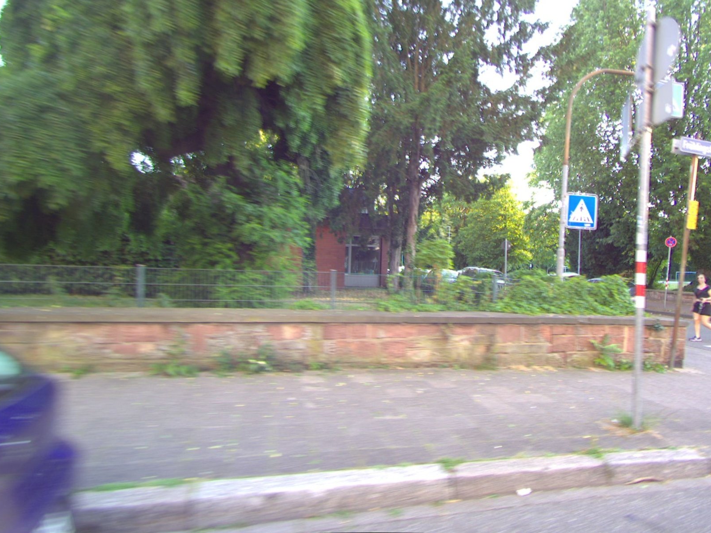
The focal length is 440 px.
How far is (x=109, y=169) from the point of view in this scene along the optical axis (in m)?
6.64

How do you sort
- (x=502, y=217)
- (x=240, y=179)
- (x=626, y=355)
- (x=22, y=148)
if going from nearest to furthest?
(x=22, y=148)
(x=626, y=355)
(x=240, y=179)
(x=502, y=217)

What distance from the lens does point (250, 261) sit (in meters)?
7.21

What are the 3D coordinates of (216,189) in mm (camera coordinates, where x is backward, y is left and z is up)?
(-6951, 2169, 1156)

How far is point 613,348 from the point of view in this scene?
6.41m

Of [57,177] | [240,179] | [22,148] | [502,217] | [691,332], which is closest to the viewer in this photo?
[22,148]

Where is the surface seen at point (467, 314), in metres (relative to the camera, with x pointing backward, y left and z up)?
(-5.92, -1.54, -0.63)

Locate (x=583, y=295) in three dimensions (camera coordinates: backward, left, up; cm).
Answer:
(-696, -371, -45)

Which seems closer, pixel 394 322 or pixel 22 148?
pixel 22 148

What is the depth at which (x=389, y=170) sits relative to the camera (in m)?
12.6

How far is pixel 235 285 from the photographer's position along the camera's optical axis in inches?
271

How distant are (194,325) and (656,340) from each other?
6.65 meters

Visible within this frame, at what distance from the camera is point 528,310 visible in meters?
6.09

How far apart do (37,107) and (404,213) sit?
12.5m

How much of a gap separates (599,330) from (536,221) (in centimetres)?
3494

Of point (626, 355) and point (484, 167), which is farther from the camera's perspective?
point (484, 167)

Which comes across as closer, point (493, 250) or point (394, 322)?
point (394, 322)

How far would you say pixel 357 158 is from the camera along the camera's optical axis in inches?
197

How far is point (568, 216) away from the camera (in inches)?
406

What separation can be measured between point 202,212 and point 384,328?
3.34 metres

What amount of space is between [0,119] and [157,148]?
3.11 m

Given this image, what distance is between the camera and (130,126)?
5179 mm

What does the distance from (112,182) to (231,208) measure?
5.54ft
